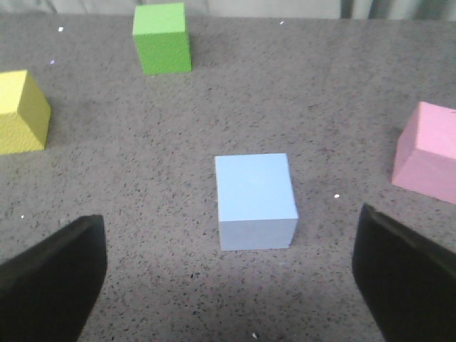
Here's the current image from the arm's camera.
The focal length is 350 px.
Suppose a depth sensor's output is colored so far things are bright and near things are dark. Which of the green cube at (160, 35) or the smoother blue block at (258, 216) shows up darker?
1) the green cube 2) the smoother blue block

2

If the smoother blue block at (258, 216) shifted slightly right in the frame, would the horizontal distance between the smoother blue block at (258, 216) and the green cube at (160, 35) shrink?
1) yes 2) no

2

Scanning the image from right to left, is the smoother blue block at (258, 216) passed before the green cube at (160, 35)?
1) yes 2) no

1

